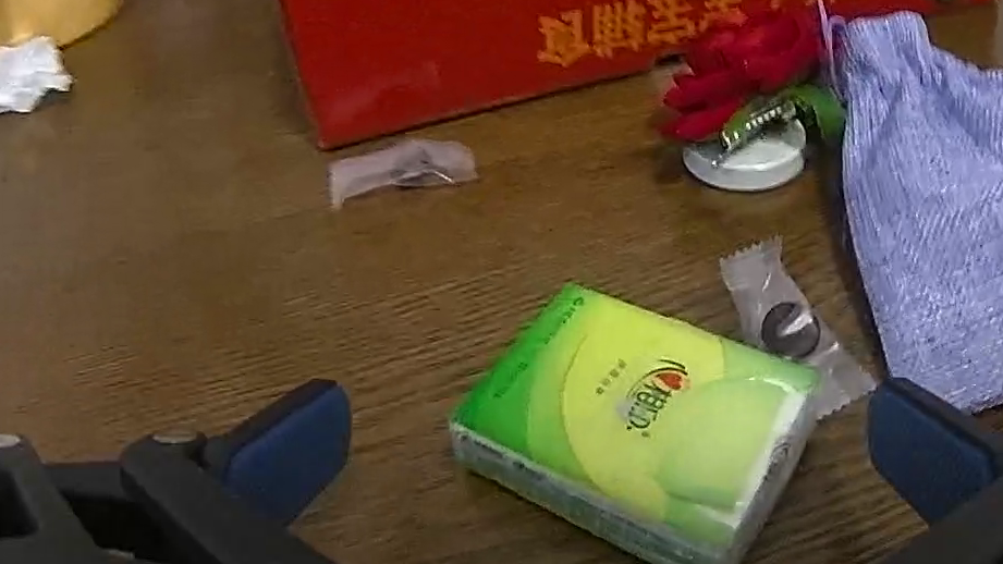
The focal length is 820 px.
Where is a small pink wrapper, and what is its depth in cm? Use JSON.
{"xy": [398, 171], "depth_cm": 27.1}
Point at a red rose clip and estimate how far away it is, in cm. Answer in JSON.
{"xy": [746, 78], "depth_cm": 23.4}
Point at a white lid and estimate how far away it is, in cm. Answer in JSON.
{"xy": [746, 160], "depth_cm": 25.3}
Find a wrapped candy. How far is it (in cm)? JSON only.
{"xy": [790, 329], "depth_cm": 19.3}
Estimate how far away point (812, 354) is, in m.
0.193
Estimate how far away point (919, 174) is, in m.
0.215
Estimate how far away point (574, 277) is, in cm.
23.0
